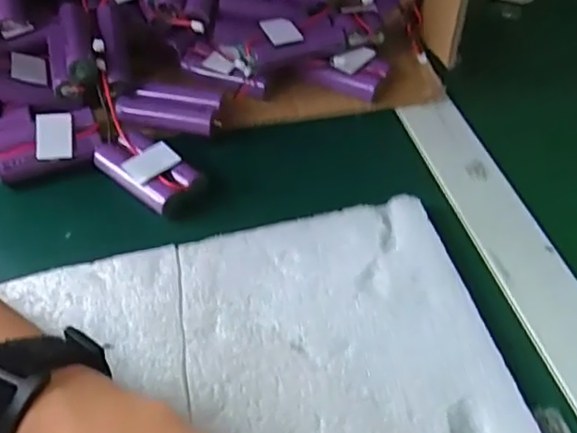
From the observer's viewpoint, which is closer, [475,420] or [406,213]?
[475,420]

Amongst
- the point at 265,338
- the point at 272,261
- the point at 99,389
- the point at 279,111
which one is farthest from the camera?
the point at 279,111

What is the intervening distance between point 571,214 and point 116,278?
29.9 centimetres

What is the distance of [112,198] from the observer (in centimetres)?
35.5

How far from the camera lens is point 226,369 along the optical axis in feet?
0.893

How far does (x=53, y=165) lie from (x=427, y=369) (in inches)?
9.92

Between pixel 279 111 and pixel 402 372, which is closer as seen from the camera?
pixel 402 372

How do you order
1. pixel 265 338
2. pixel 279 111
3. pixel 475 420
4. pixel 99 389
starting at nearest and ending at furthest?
1. pixel 99 389
2. pixel 475 420
3. pixel 265 338
4. pixel 279 111

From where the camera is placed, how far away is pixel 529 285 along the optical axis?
0.314m

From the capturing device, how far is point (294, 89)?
1.321 feet

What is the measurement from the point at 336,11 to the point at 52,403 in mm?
310

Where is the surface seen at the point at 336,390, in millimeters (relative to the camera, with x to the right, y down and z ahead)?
(22, 80, 267)

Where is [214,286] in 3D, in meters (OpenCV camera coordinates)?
(-0.038, 0.036, 0.301)

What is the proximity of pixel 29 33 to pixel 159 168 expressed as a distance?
5.82 inches

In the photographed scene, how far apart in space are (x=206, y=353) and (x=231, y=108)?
0.176 m

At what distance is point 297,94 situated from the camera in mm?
402

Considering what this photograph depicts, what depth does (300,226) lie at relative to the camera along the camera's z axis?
32.7 cm

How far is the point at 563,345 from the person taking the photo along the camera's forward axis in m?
0.293

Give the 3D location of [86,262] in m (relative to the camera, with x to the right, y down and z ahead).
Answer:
(-0.109, 0.025, 0.315)

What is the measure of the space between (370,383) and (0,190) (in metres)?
0.253

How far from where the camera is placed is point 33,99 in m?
0.375

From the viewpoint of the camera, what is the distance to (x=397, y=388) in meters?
0.264

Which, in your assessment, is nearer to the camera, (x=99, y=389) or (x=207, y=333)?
(x=99, y=389)
